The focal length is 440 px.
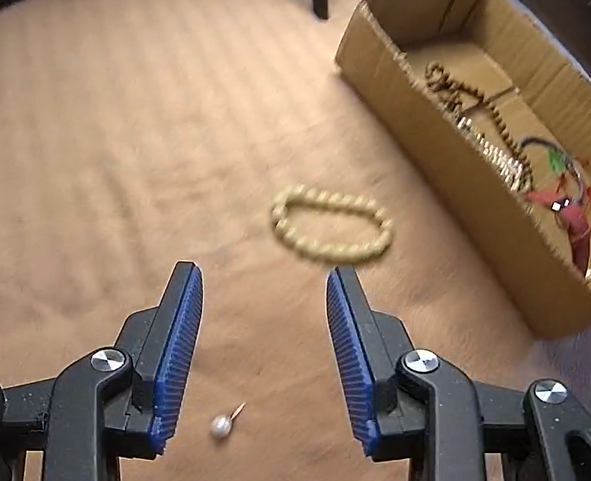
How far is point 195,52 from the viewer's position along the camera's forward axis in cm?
29.4

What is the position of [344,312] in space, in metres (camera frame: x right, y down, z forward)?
(0.012, 0.017, 0.104)

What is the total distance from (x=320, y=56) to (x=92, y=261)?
0.225m

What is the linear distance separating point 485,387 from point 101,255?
196mm

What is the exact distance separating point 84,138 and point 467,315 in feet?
0.837

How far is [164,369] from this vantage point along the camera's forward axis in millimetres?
82

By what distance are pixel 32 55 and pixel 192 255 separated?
0.196 m

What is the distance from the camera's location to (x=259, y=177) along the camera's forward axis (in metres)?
0.260

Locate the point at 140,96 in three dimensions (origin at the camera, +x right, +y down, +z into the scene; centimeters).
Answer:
(-10.1, -9.2, 26.6)

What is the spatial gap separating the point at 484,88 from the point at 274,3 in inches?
7.71

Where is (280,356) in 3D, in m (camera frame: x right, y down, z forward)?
(-0.007, 0.058, 0.218)

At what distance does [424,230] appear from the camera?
0.269 meters

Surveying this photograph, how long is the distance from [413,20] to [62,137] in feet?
0.913

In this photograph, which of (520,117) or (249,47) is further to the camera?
(520,117)

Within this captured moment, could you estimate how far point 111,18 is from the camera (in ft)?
0.959

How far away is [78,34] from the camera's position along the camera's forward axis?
0.914 ft

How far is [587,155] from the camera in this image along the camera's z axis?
31.8 cm

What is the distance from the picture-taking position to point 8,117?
9.29 inches

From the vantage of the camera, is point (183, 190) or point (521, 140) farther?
point (521, 140)

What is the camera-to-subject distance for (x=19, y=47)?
0.857 ft

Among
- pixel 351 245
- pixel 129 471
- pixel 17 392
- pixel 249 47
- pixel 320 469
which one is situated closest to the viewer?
pixel 17 392

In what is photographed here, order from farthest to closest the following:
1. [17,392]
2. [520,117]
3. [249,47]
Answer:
[520,117] → [249,47] → [17,392]
